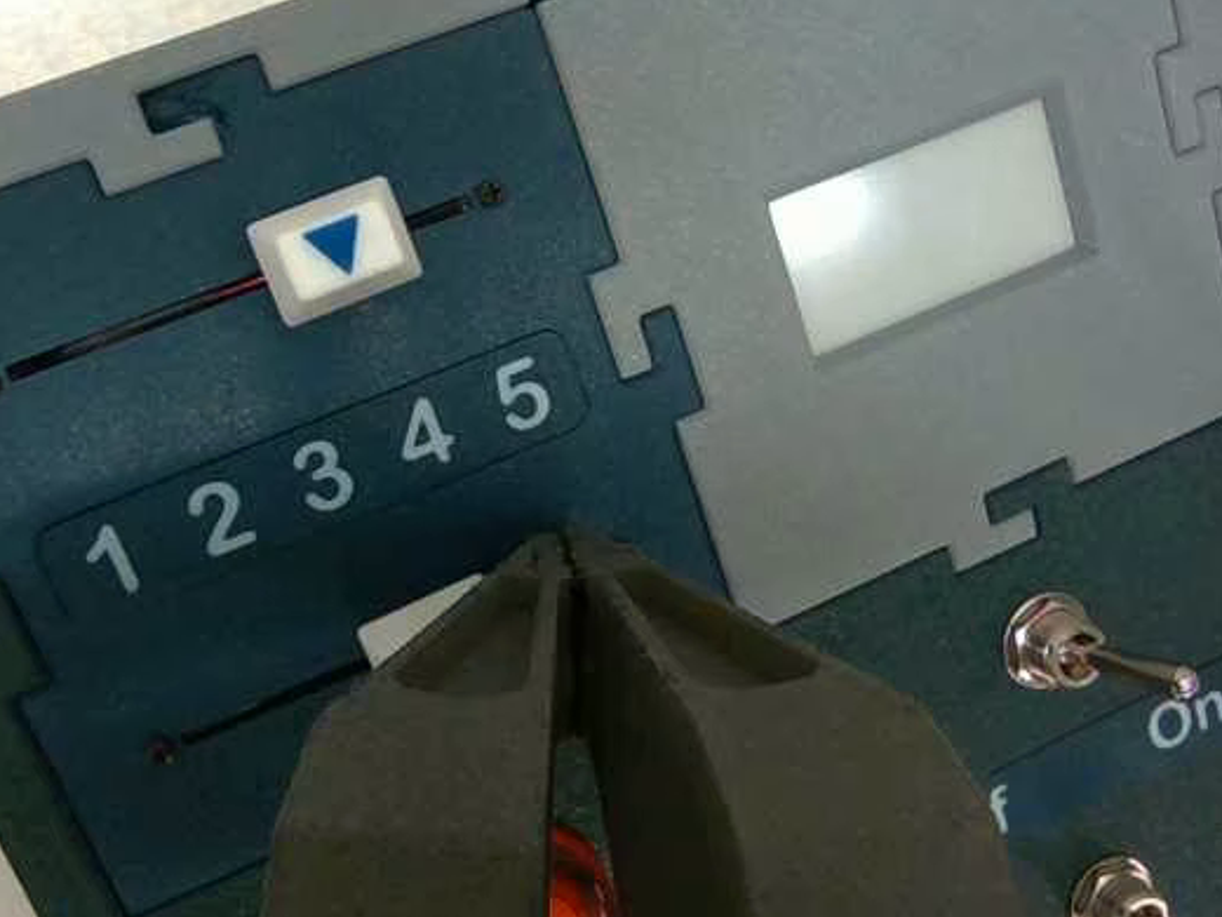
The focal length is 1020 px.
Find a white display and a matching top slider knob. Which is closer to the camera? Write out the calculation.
White display: pixel (924, 226), depth ≈ 15.6 cm
Matching top slider knob: pixel (330, 252), depth ≈ 12.2 cm
Compare the depths: 12.2 < 15.6
Closer to the camera: matching top slider knob
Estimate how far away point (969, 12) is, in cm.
15.2
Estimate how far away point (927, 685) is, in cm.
16.6
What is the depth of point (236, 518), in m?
0.139
